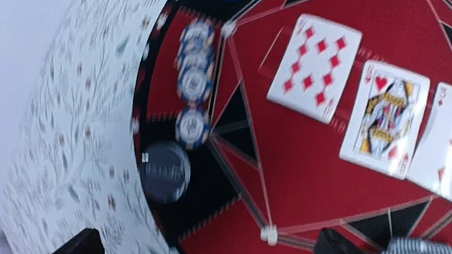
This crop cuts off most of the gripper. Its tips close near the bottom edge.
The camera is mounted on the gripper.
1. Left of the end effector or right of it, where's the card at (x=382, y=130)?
Right for the card at (x=382, y=130).
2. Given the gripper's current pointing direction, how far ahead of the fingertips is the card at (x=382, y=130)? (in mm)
Approximately 92 mm.
